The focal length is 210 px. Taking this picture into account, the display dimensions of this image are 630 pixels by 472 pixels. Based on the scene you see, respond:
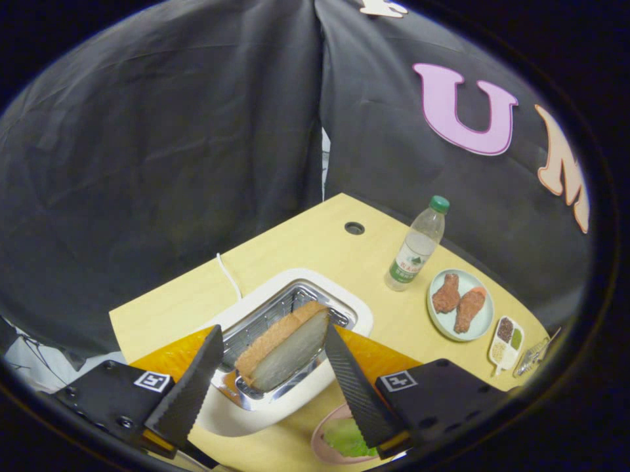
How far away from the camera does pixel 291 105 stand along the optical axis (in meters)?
0.552

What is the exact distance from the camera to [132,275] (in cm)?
49.9

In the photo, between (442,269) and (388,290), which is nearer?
(388,290)

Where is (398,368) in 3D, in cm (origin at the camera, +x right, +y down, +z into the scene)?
(4.3, 7.2, 7.9)

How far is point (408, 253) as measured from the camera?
0.360 m

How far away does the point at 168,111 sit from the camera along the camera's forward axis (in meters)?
0.358

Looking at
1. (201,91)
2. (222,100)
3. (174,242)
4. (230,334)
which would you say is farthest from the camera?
(174,242)

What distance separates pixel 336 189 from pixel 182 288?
65.0 centimetres

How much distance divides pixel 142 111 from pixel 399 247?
778 millimetres

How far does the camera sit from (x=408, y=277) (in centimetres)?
38.6

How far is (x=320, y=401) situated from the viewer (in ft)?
0.757

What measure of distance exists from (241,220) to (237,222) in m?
0.016

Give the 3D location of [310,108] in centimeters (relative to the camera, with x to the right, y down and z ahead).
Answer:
(0.3, -48.0, 58.9)

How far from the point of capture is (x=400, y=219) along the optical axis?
0.681 m

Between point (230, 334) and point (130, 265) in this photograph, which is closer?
point (230, 334)

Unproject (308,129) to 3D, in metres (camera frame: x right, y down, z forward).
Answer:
(-0.010, -0.409, 0.638)

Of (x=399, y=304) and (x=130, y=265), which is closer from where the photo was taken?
(x=399, y=304)

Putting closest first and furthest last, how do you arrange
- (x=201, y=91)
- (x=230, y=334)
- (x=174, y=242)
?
(x=230, y=334) < (x=201, y=91) < (x=174, y=242)

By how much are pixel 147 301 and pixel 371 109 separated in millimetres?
834

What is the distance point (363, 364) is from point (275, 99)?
0.713m

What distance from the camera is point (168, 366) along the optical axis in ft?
0.212

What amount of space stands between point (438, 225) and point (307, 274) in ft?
0.776

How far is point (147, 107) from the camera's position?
0.308m
